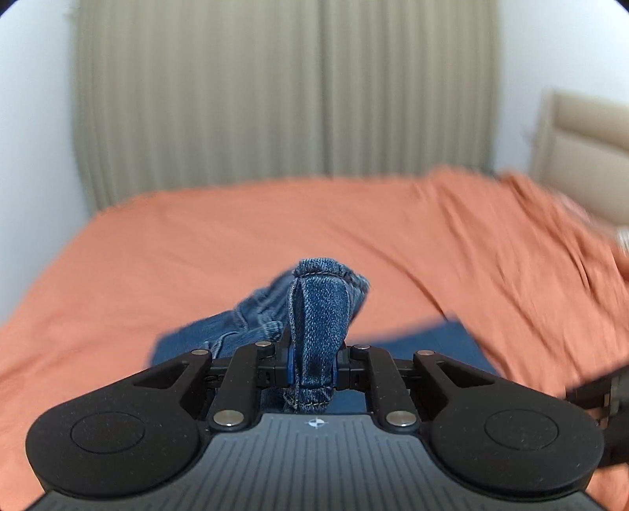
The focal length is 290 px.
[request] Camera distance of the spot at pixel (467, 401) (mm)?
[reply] 62mm
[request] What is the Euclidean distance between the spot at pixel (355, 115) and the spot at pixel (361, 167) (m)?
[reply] 0.282m
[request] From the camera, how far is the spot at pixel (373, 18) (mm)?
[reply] 1102mm
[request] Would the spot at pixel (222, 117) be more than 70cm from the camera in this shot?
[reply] yes
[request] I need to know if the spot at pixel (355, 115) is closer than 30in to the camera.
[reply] no
